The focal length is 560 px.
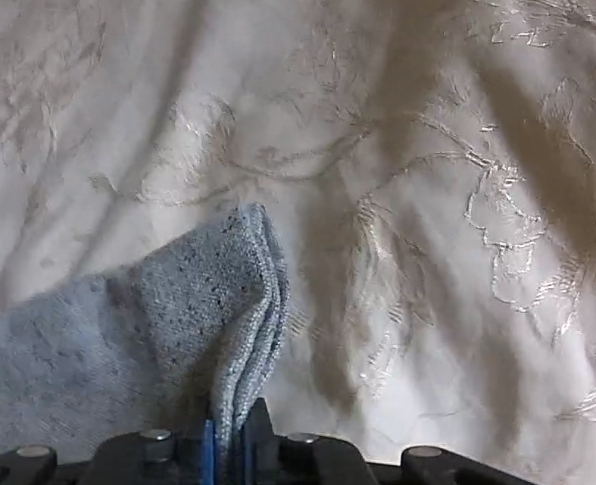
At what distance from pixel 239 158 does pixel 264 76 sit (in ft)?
0.123

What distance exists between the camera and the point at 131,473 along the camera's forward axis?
7.7 cm

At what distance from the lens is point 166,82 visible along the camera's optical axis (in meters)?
0.243

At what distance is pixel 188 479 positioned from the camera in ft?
0.306

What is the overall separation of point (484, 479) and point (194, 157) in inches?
6.98

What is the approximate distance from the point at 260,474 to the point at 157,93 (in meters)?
0.192

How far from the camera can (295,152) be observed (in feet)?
0.677

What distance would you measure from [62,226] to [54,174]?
30 millimetres

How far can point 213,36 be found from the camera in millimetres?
240

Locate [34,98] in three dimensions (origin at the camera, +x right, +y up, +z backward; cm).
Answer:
(-13.9, 7.9, -27.2)

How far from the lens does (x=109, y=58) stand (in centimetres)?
26.3

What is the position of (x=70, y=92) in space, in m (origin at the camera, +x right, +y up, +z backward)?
(-0.113, 0.078, -0.264)

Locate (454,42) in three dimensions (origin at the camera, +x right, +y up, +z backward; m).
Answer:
(0.058, 0.073, -0.192)

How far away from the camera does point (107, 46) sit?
267mm

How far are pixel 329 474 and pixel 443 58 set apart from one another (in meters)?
0.157

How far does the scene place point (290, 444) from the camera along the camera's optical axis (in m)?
0.098

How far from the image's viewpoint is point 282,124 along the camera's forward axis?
21.3cm
